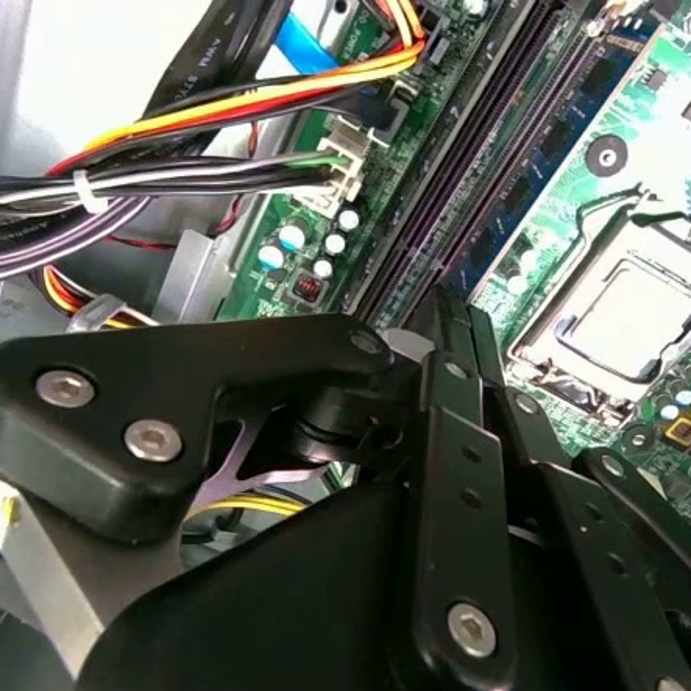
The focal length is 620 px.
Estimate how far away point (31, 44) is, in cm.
18.6
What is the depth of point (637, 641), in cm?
7.1
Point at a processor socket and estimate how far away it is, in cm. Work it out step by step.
Position in the image: (637, 303)
Edge pixels: (561, 395), (687, 222)
Size in pixels = √((687 − 561)² + (395 − 222)²) = 214 px
Real size ≈ 7.0 cm
Depth = focal length × real size / size in pixels = 620 × 7.0 / 214 = 20.3 cm
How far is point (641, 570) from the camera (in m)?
0.085
